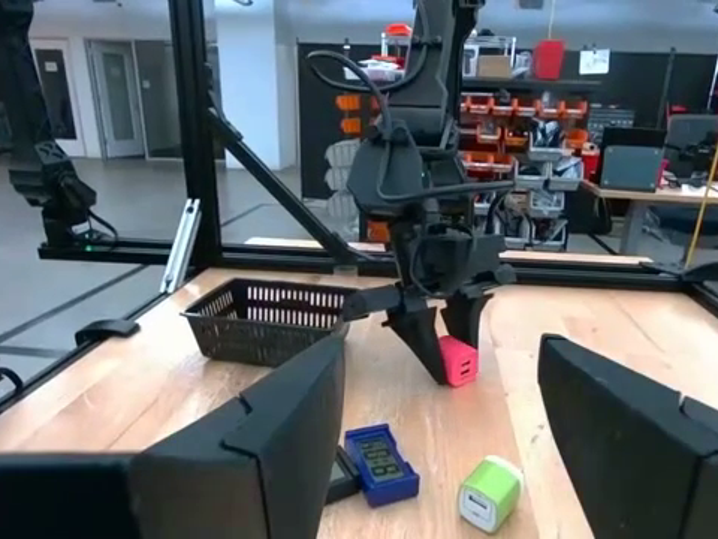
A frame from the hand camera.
<question>Which is further into the scene, the point at (534, 125) or the point at (640, 394)?</question>
<answer>point at (534, 125)</answer>
<question>Is the point at (624, 443) farther from the camera than the point at (359, 503), or is it the other way around?</question>
<answer>point at (359, 503)</answer>
<question>Does the camera see the point at (44, 345) at a greater distance than the point at (437, 439)? True or false?</question>
<answer>True</answer>
<question>What's the range from the camera to the point at (504, 214), in millimeters?</question>
<answer>2313</answer>
<question>What is the distance between the point at (359, 503) and the point at (504, 214), measured point to point, in millimeters?</question>
<answer>2163</answer>
